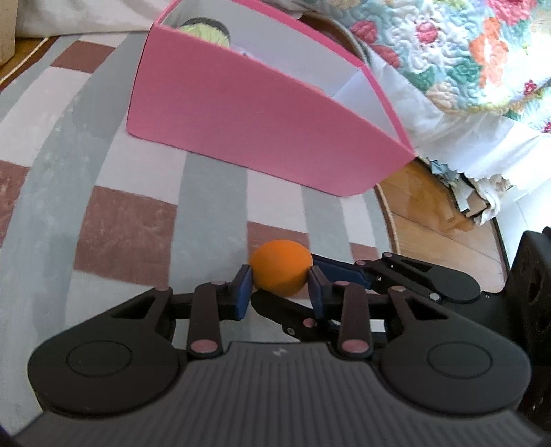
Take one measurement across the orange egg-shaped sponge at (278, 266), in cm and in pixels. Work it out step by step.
True size ≈ 3.2 cm
Opposite edges: (270, 291), (288, 240)
Size in the image = √((288 − 270)² + (291 − 240)²) = 54 px
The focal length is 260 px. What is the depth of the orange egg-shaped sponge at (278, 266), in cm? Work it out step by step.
Depth = focal length × true size ÷ size in the image = 260 × 3.2 ÷ 54 = 15.4 cm
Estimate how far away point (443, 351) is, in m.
0.05
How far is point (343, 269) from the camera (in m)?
0.17
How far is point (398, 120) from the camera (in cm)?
28.1
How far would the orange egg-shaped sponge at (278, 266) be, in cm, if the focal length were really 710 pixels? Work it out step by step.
Depth = focal length × true size ÷ size in the image = 710 × 3.2 ÷ 54 = 42.1 cm
